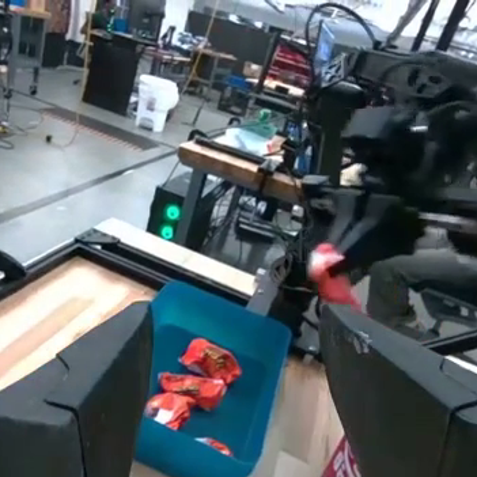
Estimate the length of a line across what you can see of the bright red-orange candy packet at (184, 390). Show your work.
True span ≈ 7.5 cm
Edge pixels: (160, 387), (224, 396)
Span in the image = sqrt((224 - 160)^2 + (396 - 387)^2) = 65 px
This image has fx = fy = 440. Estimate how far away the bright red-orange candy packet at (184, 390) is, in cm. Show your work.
Distance = focal length * true span / span in the image = 440 * 7.5 / 65 = 50.8 cm
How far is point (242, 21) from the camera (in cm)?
484.1
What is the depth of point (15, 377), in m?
0.492
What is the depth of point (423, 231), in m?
0.355
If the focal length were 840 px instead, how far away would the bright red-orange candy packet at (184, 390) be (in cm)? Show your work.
Distance = focal length * true span / span in the image = 840 * 7.5 / 65 = 96.9 cm
